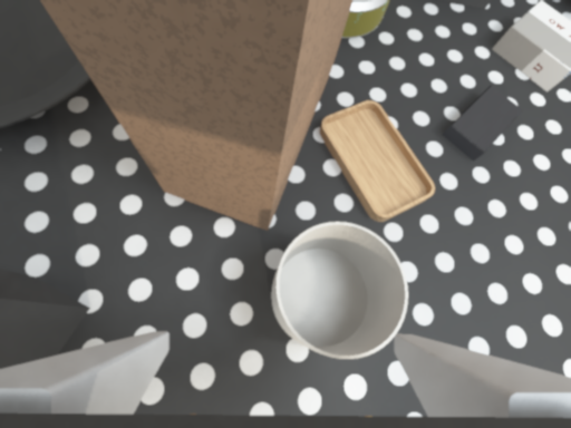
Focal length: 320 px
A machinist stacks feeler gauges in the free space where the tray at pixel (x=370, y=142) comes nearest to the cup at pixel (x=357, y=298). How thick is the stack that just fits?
0.036m

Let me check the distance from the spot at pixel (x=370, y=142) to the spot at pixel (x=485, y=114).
0.100m

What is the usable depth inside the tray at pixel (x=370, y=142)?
0.008m

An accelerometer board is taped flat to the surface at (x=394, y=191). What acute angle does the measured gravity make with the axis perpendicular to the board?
0 degrees

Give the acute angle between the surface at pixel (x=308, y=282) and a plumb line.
90 degrees

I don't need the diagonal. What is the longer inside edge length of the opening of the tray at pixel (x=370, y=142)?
0.089m

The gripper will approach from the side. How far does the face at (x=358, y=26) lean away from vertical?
0 degrees

